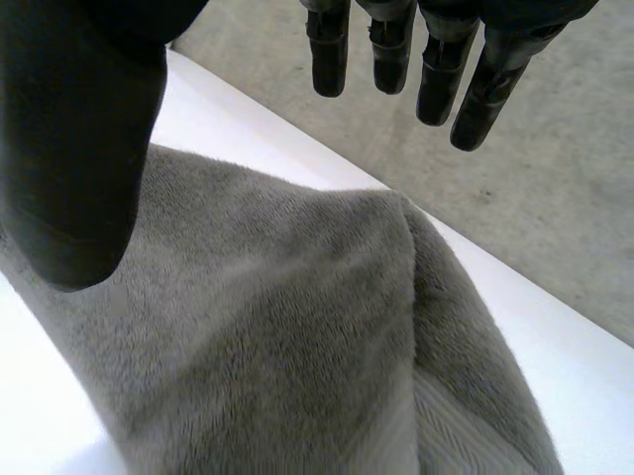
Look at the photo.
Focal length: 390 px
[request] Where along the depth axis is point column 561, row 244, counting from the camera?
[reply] 56.1 centimetres
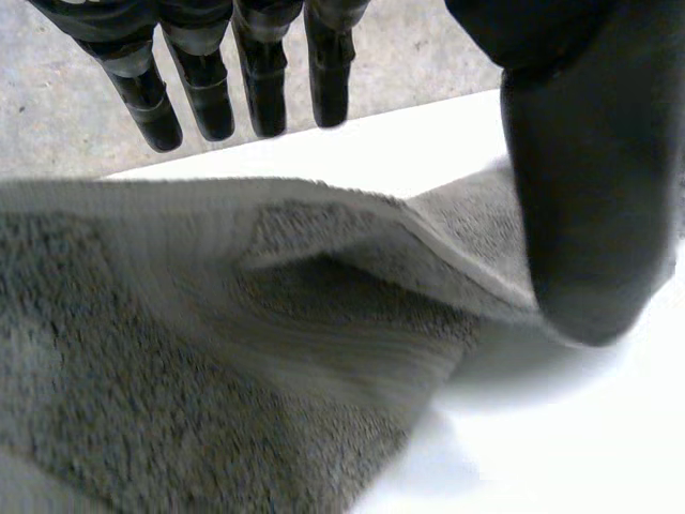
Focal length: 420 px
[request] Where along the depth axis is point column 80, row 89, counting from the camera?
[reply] 53.5 centimetres
